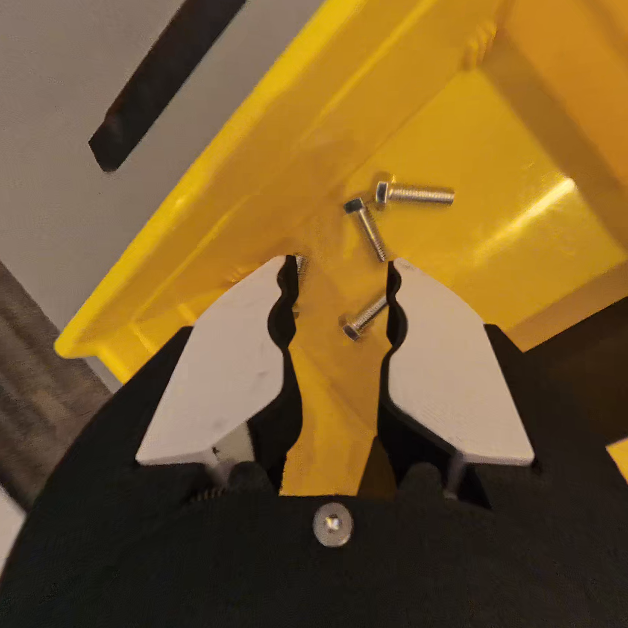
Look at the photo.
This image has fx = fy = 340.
What is the distance between the camera and pixel (578, 218), in cm? Use a full sentence.
From where the picture was taken, pixel (578, 218) is about 14.6 cm away.
Determine whether pixel (477, 355) is positioned at a distance of less than 5 cm from the camera. True or false?
false
Please report the distance between the lens and pixel (7, 384). Measure in cm. Use a full sentence.
From the lens, pixel (7, 384) is about 172.2 cm away.
